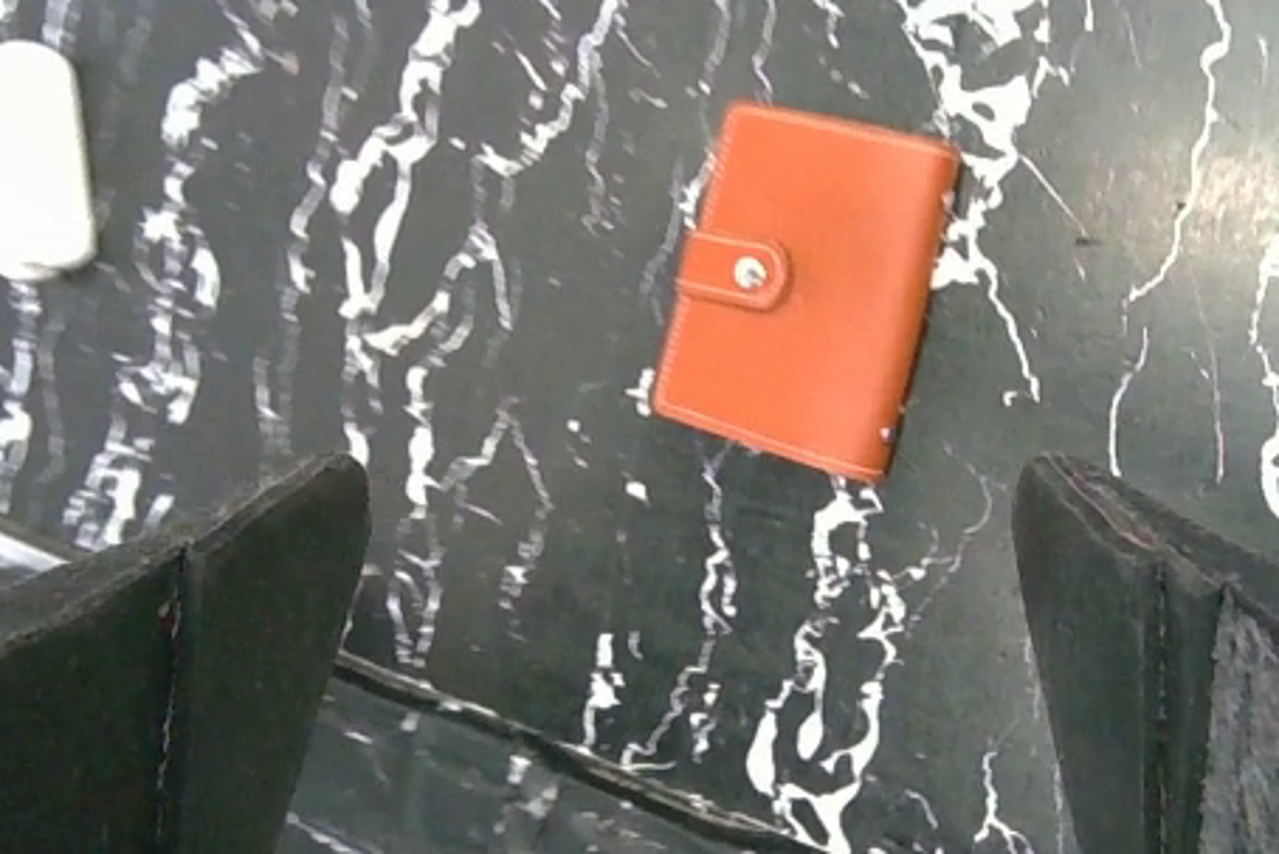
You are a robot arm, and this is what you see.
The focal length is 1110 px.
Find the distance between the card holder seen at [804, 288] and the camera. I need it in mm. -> 341mm
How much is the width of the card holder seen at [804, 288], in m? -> 0.080m
